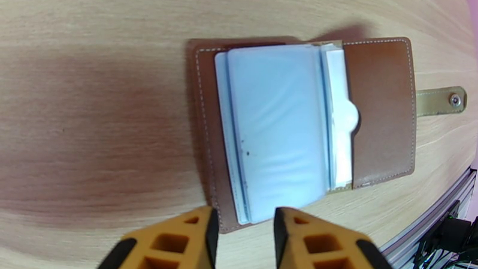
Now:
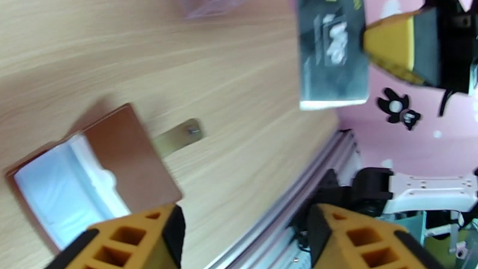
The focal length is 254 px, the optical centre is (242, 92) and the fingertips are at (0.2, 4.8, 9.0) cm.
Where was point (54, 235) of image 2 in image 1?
[240, 175]
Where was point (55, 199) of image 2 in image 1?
[274, 116]
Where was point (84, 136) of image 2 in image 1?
[341, 50]
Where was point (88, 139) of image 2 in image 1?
[345, 55]
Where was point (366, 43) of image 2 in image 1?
out of view
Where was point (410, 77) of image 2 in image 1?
out of view
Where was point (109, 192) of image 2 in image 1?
[344, 137]
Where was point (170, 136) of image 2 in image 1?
[429, 96]
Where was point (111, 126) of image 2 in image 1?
[376, 53]
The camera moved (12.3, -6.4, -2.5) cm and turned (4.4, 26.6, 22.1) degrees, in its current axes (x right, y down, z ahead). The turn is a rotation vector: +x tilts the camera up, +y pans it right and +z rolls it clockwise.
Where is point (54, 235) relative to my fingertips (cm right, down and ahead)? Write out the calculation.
In image 1: (240, 175)
Lens distortion: too large to triangulate
Depth by eye: about 13.7 cm
Right of the camera: about -16.1 cm
Down from the camera: about 12.2 cm
From the fingertips = (right, down, depth) - fingertips = (-16.1, 12.2, 13.7) - (0.2, 4.8, 9.0) = (-16.3, 7.4, 4.7) cm
If I closed now, would that point be between the fingertips? no
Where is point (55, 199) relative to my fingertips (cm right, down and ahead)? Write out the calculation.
In image 1: (274, 116)
Lens distortion: too large to triangulate
Depth by eye: about 15.2 cm
Right of the camera: about -16.0 cm
Down from the camera: about 9.2 cm
From the fingertips = (right, down, depth) - fingertips = (-16.0, 9.2, 15.2) - (0.2, 4.8, 9.0) = (-16.2, 4.4, 6.2) cm
If I closed now, would that point be between the fingertips? no
